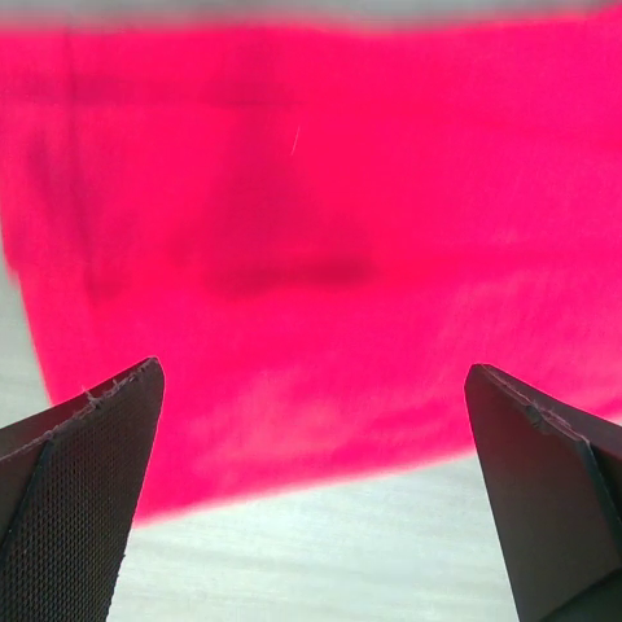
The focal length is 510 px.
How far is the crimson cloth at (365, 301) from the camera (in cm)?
20.4
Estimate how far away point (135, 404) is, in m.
0.127
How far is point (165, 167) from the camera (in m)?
0.169
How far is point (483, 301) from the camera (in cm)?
21.2
